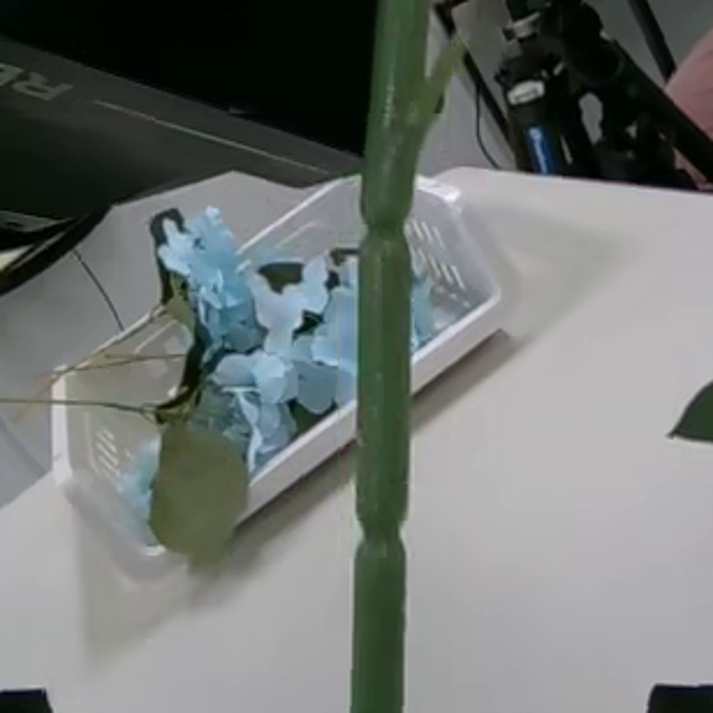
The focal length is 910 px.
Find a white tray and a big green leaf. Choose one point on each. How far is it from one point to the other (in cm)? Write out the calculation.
White tray: at (91, 454), depth ≈ 71.7 cm
Big green leaf: at (200, 489), depth ≈ 65.7 cm
Difference across the image ≈ 9.5 cm
Depth difference = 71.7 - 65.7 = 6.0 cm
Distance = sqrt(difference across the image^2 + depth difference^2) = sqrt(9.5^2 + 6.0^2) = 11.2 cm
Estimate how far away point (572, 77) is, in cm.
104.4
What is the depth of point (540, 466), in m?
0.565
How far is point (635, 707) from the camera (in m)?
0.396
